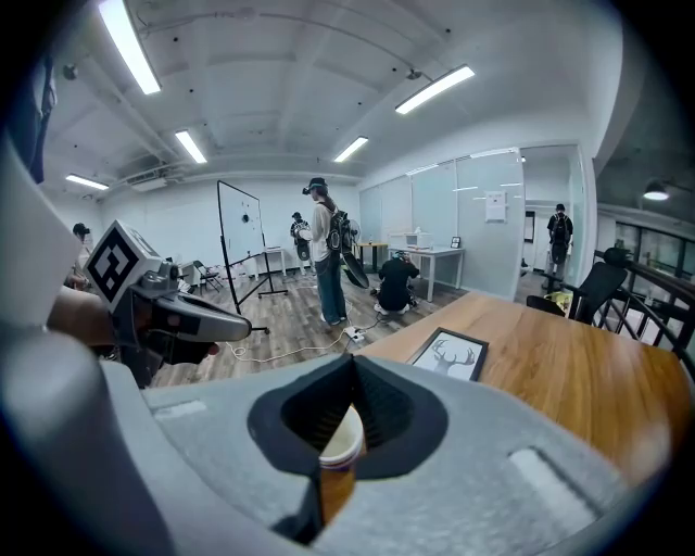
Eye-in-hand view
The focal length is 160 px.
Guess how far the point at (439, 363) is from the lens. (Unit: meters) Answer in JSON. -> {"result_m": 0.32}
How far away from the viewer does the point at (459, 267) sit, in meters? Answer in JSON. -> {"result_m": 2.69}
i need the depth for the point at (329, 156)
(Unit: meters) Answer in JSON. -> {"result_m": 4.05}
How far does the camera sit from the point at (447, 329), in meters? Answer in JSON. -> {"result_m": 0.44}
